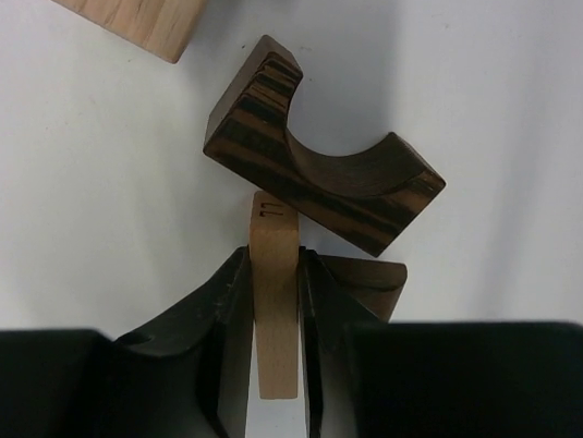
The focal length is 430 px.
Input: How far away from the viewer does the spot at pixel (5, 167) sit? I need it in meters.
Output: 0.130 m
Input: Relative to the camera, is the spot at pixel (454, 243) nearer than the spot at pixel (60, 413)?
Output: No
Input: Range to the spot at pixel (554, 270)? I need it in meters.
Output: 0.174 m
Input: Distance from camera: which is greater, the spot at pixel (541, 287) or the spot at pixel (272, 108)?
Output: The spot at pixel (541, 287)
Input: What's the 3D distance the spot at pixel (60, 413) to the spot at pixel (554, 270)? I need it in meters.
Output: 0.190 m
Input: distance the spot at pixel (272, 108) and the spot at pixel (541, 287)
I need it in meters.
Output: 0.145 m
